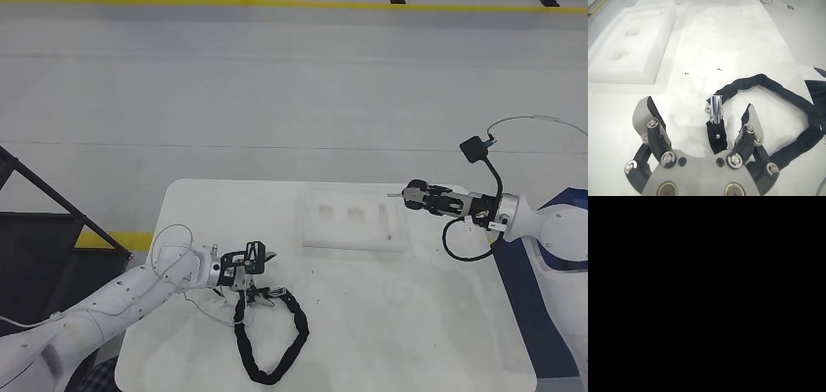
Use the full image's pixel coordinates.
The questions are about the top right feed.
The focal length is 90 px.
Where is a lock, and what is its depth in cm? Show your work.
Location: (716, 109)
Opposite edges: (713, 95), (714, 123)
Apparent span = √((714 − 713)² + (123 − 95)²) = 28 px
Real span ≈ 4.5 cm
Distance from the camera = focal length × real span / apparent span = 90 × 4.5 / 28 = 14.5 cm
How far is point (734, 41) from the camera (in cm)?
25.0
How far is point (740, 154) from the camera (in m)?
0.07
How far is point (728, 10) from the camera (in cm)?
31.8
